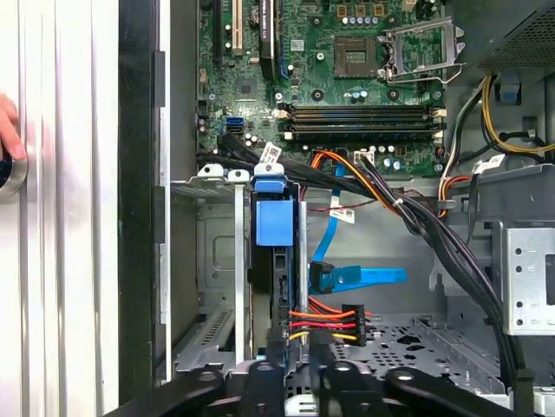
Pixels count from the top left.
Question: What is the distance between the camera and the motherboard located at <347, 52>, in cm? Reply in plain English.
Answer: The depth is 34.3cm.

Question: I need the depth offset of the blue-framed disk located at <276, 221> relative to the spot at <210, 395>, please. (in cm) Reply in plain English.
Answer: By about 10.4cm.

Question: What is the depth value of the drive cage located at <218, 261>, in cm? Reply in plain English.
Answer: It's about 35.7cm away.

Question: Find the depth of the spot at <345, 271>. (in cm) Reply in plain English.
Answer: Around 17.5cm.

